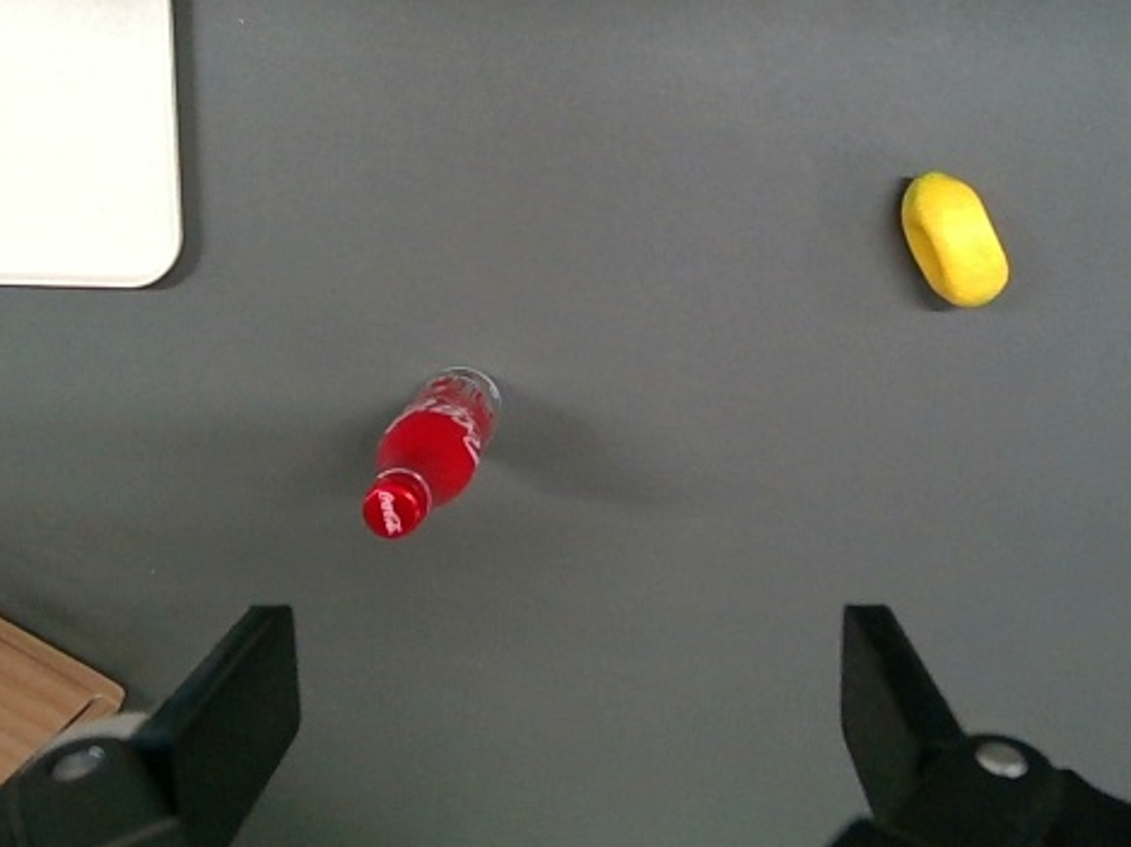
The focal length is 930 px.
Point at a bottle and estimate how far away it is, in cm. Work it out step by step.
Position in the image: (430, 447)
Edge pixels: (386, 432), (472, 475)
Size in pixels = sqrt((472 - 386)^2 + (475 - 432)^2) = 96 px
Actual size: about 5.1 cm
Distance from the camera = focal length * actual size / size in pixels = 930 * 5.1 / 96 = 49.4 cm
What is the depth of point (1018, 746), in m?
0.10
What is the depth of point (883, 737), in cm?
11.4
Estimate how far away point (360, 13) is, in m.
0.57
